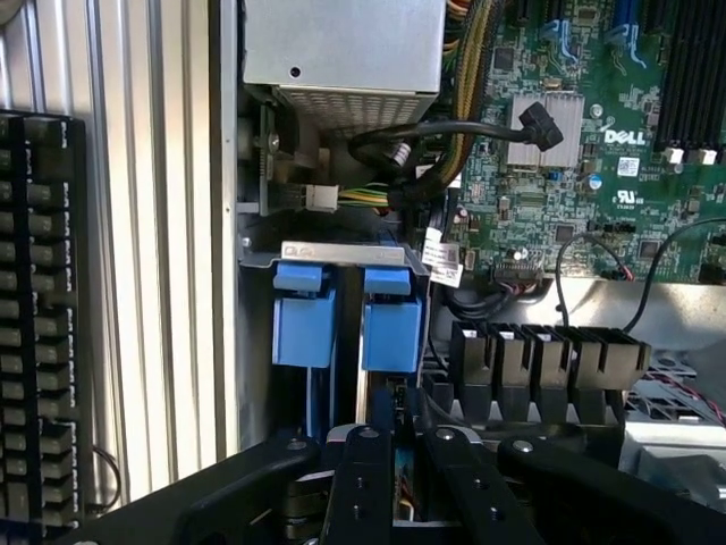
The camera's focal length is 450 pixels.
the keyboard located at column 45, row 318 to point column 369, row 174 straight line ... 23.9 cm.
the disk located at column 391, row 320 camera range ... 16.8 cm.
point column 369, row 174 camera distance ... 29.4 cm.
